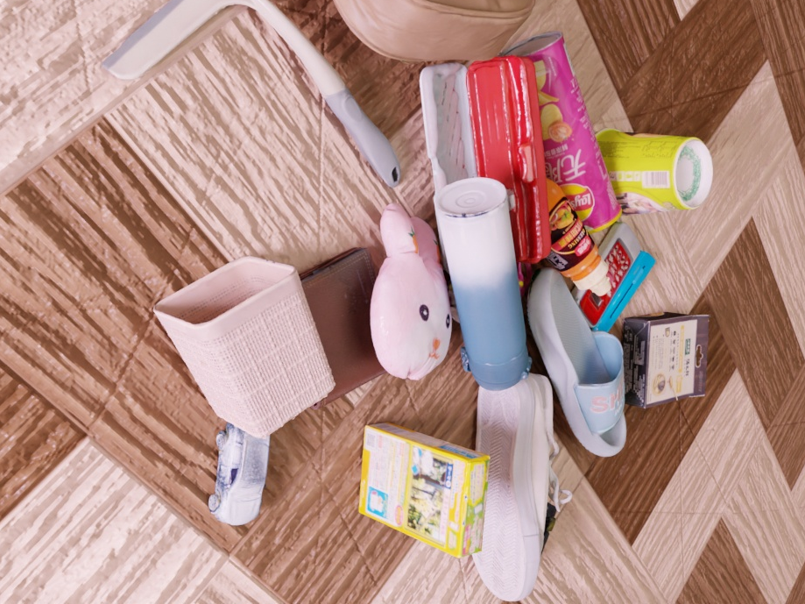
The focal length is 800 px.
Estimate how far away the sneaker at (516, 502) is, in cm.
87.3
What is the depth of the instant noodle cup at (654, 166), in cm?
93.6
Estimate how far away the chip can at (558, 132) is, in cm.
86.5
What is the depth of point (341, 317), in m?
0.70
